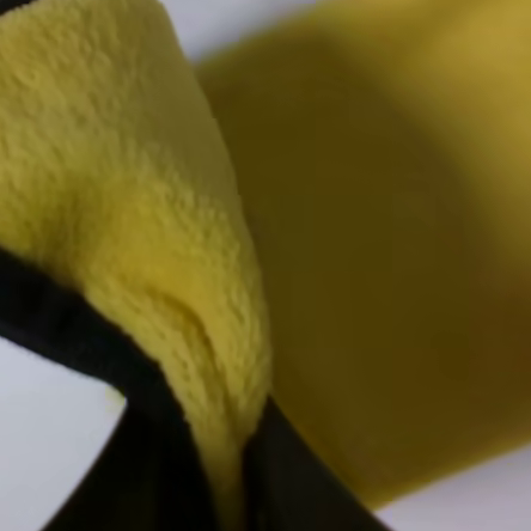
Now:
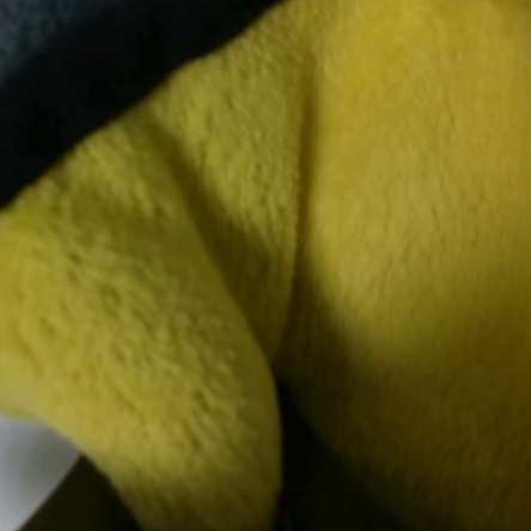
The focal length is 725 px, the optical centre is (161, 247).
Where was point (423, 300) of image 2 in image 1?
out of view
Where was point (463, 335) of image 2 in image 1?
out of view
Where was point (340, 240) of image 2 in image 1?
[528, 73]
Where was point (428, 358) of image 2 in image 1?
out of view
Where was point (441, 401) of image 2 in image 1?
out of view
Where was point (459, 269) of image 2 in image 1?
out of view
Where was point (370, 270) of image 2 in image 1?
out of view
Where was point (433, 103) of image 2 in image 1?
out of view
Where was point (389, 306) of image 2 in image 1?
out of view
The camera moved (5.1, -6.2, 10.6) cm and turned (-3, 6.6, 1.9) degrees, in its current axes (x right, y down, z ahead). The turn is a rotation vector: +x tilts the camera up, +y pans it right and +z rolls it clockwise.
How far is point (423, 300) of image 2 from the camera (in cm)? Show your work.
Match in image 1: out of view, so can't triangulate
Estimated depth ≈ 10.9 cm
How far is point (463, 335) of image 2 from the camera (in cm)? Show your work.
Match in image 1: out of view, so can't triangulate
Estimated depth ≈ 11.0 cm
